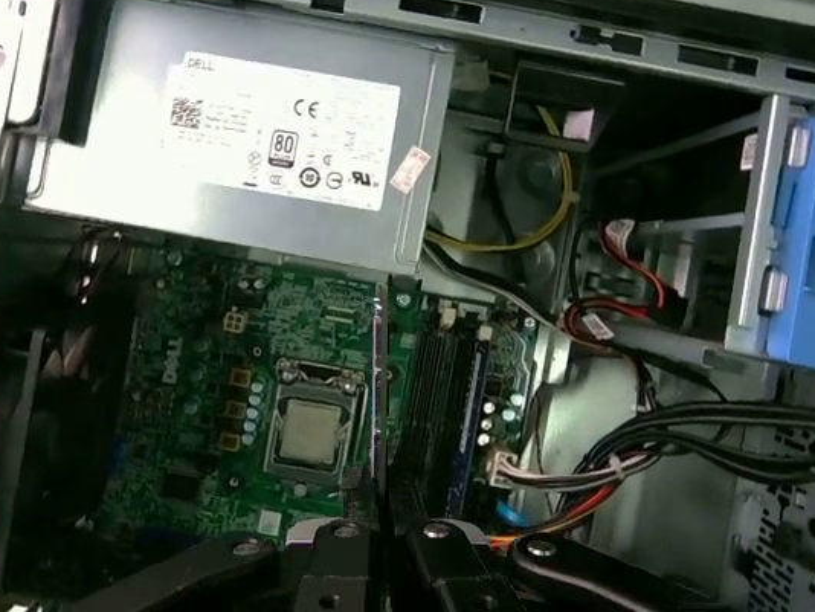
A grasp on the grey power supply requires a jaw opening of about eight centimetres.
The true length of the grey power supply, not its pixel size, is eleven centimetres.
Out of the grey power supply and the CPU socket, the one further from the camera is the CPU socket.
